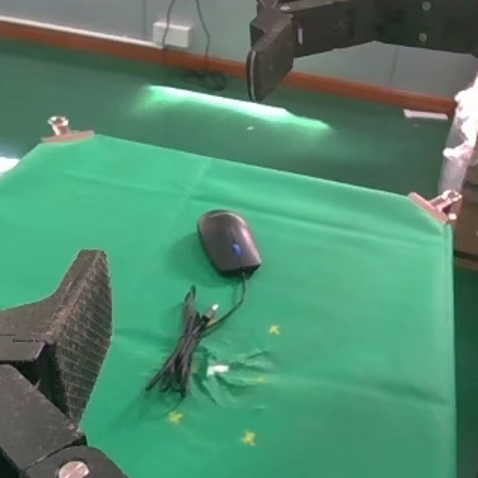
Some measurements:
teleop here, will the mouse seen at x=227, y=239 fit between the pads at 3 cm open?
nope
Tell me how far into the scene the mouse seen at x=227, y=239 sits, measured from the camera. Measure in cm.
75.3 cm
